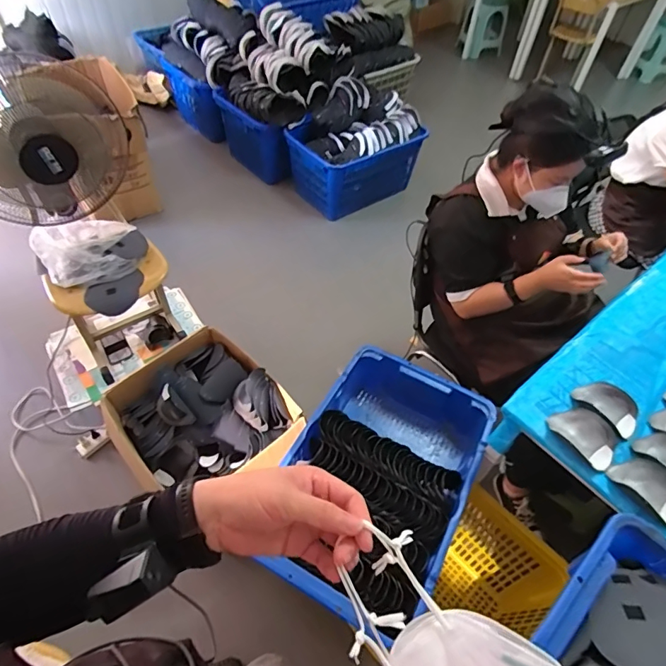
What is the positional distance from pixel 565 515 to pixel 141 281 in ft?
5.199

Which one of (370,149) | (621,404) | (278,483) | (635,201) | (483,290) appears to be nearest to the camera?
(278,483)

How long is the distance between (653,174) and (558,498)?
1311 millimetres

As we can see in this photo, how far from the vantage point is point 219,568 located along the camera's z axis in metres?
1.254

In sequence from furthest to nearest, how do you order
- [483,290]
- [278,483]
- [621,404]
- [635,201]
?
[635,201], [483,290], [621,404], [278,483]

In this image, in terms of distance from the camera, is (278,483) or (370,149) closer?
(278,483)

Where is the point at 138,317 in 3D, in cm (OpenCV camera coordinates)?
(-73.3, -6.0, 171.7)

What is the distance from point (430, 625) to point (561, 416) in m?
0.788

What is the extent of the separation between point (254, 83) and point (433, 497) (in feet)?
7.815

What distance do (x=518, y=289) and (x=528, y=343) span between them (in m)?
0.212

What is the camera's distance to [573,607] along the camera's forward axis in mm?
641

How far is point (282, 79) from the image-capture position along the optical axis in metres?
2.470

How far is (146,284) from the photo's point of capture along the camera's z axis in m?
1.444

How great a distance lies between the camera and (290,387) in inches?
90.95

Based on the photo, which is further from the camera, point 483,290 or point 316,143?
point 316,143

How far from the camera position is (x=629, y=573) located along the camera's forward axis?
70.6 cm

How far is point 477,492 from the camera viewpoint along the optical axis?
1.396 metres

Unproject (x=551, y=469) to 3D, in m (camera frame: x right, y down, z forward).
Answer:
(0.731, 0.457, 1.513)

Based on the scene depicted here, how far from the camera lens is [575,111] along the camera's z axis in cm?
105.3

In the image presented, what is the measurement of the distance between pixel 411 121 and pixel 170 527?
274.7cm

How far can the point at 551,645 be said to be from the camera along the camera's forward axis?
608 millimetres

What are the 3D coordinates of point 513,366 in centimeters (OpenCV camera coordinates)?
(53.7, 10.0, 134.5)

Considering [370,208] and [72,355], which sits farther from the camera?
[370,208]
